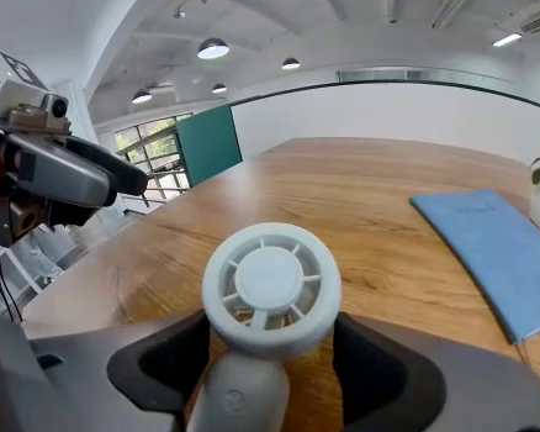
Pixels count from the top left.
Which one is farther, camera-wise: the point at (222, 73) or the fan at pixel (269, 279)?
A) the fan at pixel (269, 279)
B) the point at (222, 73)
B
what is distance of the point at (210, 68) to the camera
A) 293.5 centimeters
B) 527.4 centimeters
B
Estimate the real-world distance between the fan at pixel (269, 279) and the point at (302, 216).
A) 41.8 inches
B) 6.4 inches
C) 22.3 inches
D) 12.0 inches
B
